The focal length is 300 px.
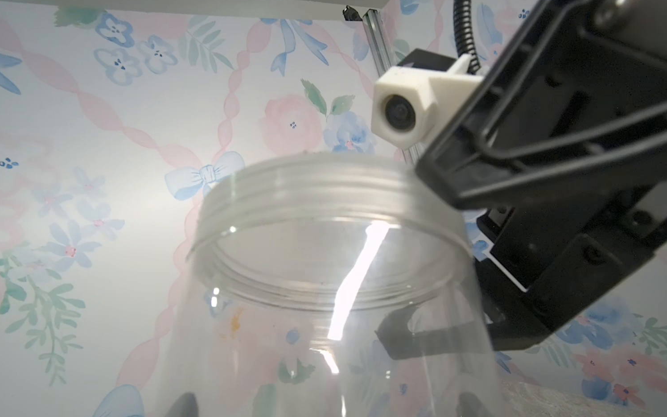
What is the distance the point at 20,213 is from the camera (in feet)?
1.31

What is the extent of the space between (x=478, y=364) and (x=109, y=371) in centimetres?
52.1

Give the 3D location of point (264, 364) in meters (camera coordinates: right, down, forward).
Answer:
(-0.017, 0.036, 0.070)

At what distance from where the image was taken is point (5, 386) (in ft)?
1.15

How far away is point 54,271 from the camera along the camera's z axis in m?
0.40

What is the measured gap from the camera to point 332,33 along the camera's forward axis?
76.4 centimetres

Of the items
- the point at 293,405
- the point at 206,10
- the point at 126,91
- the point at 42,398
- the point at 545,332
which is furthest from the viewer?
the point at 206,10

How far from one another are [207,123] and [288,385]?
0.57 m

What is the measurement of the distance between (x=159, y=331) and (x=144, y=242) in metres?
0.13

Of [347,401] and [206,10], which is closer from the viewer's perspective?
[347,401]

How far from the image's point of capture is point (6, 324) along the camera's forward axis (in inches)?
14.38

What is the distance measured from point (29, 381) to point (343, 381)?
516 millimetres

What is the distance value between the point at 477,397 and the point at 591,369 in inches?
31.87

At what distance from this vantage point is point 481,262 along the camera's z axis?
6.21 inches

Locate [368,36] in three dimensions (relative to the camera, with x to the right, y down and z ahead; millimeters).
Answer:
(91, -415, 819)

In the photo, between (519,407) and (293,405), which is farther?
(519,407)

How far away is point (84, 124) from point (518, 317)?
589mm

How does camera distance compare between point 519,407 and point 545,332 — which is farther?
point 519,407

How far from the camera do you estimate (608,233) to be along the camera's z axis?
0.11m

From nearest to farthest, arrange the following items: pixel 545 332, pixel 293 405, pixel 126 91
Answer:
pixel 293 405, pixel 545 332, pixel 126 91

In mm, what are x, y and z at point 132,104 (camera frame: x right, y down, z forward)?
(-329, -157, 505)

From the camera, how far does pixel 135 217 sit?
1.550 feet

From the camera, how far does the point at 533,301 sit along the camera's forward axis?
13.9 cm
